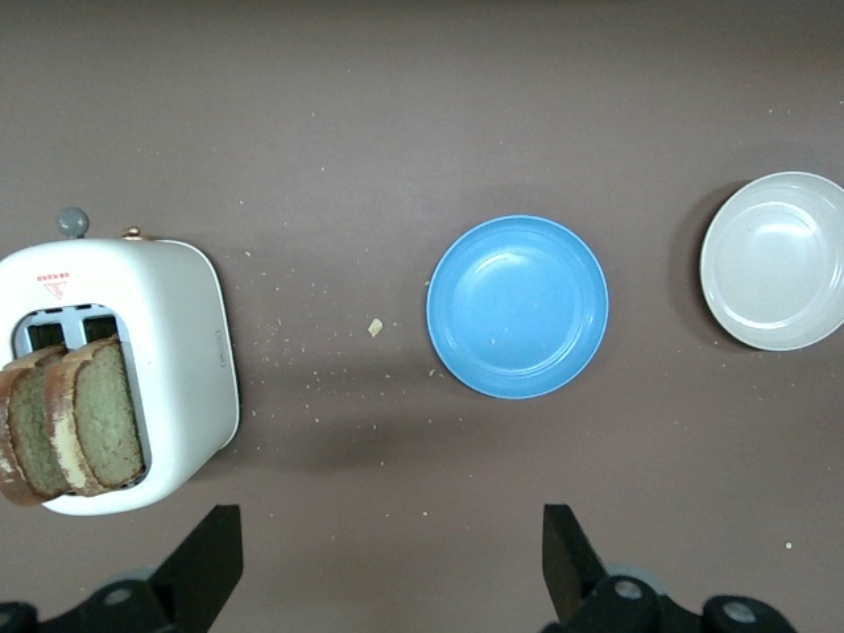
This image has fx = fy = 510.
Input: Gripper-to-toaster at (77, 290) alignment offset, please. In inches, please. Format: JSON Count right and up as positive.
Output: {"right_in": -10, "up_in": 3}
Input: Gripper-to-blue plate at (517, 293) alignment offset, please. In inches, please. Format: JSON Count right and up as positive.
Output: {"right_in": 4, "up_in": 2}
Input: Would the bread slice at (92, 427) remain out ahead of the end effector after it moves 3 inches forward? Format: JSON
Output: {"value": true}
Input: would 20 inches of forward travel leave the gripper short of the toaster at (77, 290)
Format: JSON
Output: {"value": false}
Input: The bread slice at (92, 427) - right of the hand or not? Format: JSON
Output: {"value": false}
Input: What advance is still needed to bring the fingertips level with the blue plate at (517, 293) (inches)? Format: JSON
Output: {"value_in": 16}
